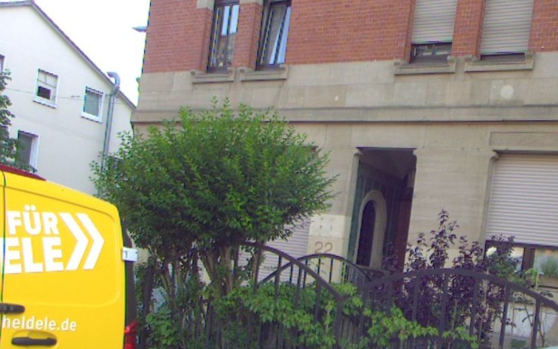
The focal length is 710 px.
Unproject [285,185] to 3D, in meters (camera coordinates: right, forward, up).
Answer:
(0.07, 6.21, -0.10)

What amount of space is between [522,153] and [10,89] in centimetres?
2846

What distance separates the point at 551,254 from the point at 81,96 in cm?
3048

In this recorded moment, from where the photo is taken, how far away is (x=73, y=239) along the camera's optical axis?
12.6ft

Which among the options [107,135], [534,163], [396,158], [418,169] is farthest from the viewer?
[107,135]

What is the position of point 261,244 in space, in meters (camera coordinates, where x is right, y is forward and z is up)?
(-0.15, 6.35, -0.60)

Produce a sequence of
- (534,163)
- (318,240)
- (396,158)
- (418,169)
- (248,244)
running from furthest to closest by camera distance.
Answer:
1. (396,158)
2. (318,240)
3. (418,169)
4. (534,163)
5. (248,244)

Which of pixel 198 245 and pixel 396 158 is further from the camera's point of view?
pixel 396 158

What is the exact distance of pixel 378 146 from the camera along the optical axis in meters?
12.7

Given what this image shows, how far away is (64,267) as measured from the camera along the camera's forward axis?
377 cm

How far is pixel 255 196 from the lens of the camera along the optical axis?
6.02 meters

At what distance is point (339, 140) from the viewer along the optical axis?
43.3ft

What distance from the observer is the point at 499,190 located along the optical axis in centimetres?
1137

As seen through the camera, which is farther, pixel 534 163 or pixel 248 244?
pixel 534 163

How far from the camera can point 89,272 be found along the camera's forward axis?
3.87 m

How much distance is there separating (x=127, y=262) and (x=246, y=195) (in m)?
2.05

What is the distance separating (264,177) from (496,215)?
21.0 ft

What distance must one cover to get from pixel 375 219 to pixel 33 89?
25.5m

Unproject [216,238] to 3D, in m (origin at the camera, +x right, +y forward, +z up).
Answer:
(-0.53, 6.33, -0.54)

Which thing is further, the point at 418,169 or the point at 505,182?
the point at 418,169

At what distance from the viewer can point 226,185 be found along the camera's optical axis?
6.10 metres

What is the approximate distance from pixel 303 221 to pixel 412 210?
7.95 metres

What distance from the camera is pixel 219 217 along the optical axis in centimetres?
625
